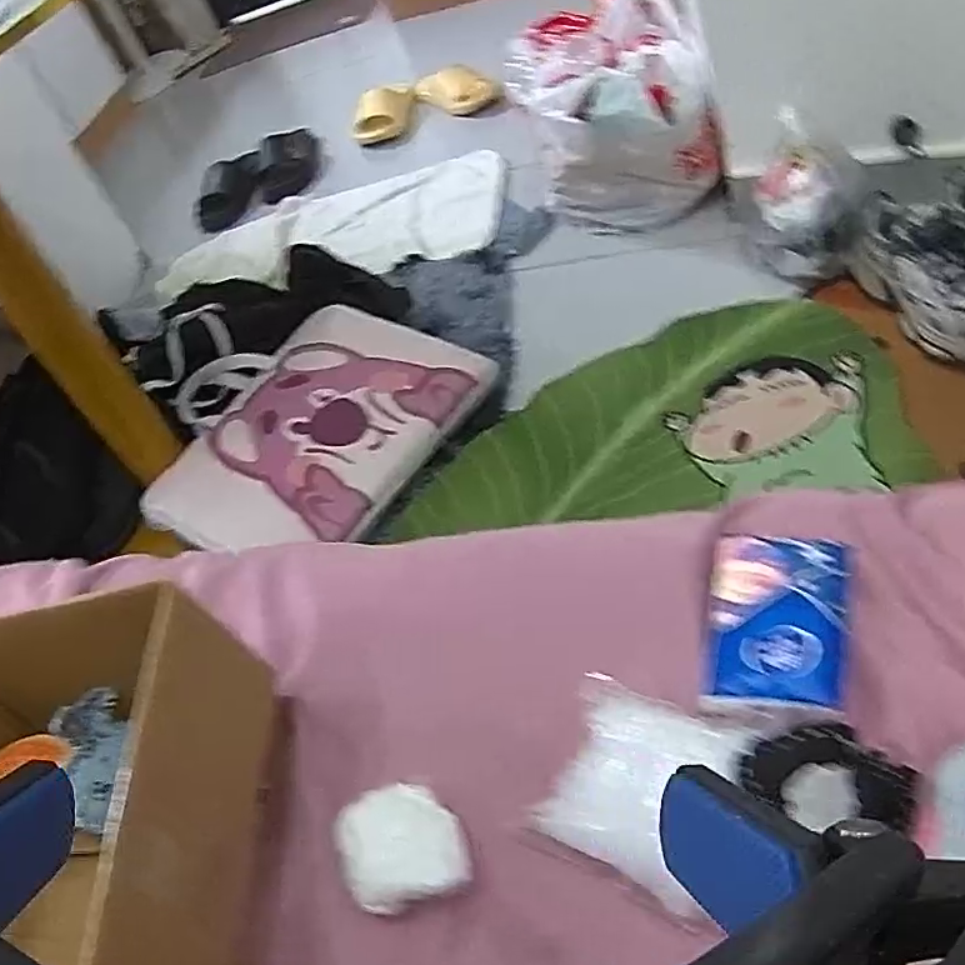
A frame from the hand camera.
* **cardboard box (x, y):** x=200, y=723
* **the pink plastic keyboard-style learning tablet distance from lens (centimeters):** not in this picture
